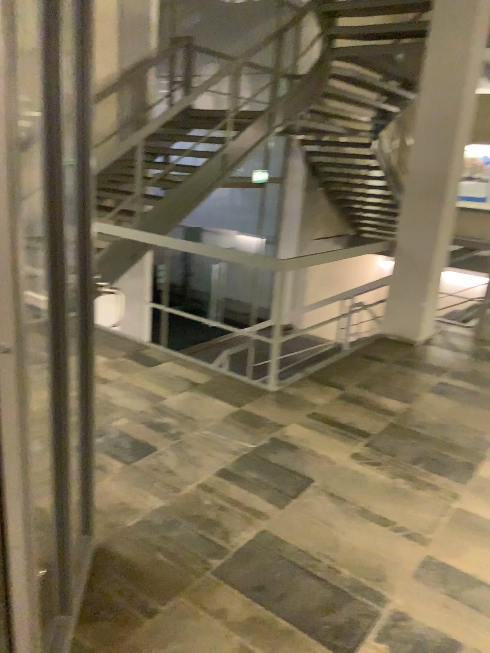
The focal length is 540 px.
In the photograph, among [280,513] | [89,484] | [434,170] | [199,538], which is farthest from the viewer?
[434,170]

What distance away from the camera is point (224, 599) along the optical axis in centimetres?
189

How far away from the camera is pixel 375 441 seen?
3107mm

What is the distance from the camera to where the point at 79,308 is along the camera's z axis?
148 cm

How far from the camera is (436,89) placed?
4434 mm

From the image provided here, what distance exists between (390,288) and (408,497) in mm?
2624

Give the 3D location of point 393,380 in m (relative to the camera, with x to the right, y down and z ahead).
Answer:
(1.11, 0.45, 4.06)

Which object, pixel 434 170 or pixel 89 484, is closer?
pixel 89 484

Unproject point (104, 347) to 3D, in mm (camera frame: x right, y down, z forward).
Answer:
(-1064, 211, 4145)

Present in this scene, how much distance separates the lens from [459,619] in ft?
6.20

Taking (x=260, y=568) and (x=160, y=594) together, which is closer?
(x=160, y=594)

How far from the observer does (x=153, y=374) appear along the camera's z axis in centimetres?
374

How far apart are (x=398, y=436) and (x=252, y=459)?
93 cm

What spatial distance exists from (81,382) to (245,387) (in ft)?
7.22

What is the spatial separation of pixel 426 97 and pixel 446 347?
84.8 inches

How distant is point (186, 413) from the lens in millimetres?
3266

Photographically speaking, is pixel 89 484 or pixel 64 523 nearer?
pixel 64 523

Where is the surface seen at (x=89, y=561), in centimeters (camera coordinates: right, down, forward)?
(-56, 88, 197)

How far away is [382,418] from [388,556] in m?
1.31

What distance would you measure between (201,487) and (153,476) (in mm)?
240

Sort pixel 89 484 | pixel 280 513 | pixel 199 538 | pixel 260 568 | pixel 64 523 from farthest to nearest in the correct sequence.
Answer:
1. pixel 280 513
2. pixel 199 538
3. pixel 260 568
4. pixel 89 484
5. pixel 64 523

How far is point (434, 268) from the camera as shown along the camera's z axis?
4902 mm

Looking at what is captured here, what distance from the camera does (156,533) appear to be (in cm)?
220
